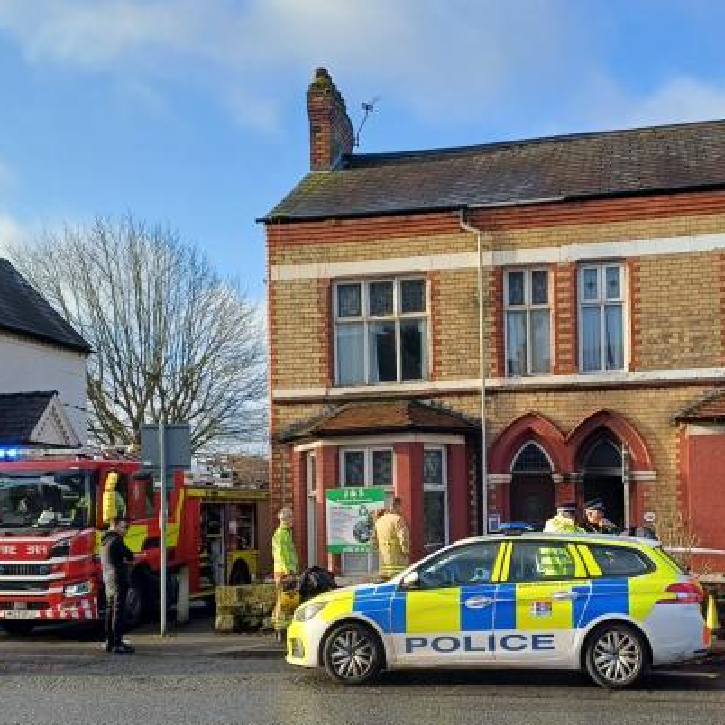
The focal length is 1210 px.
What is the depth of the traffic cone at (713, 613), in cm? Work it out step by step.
Opposite edges: (709, 594), (713, 631)
Physical size: about 35.3 cm
Size in pixels = sqrt((713 - 709)^2 + (631 - 594)^2) = 37 px
Depth = focal length * physical size / size in pixels = 1210 * 35.3 / 37 = 1154.4 cm
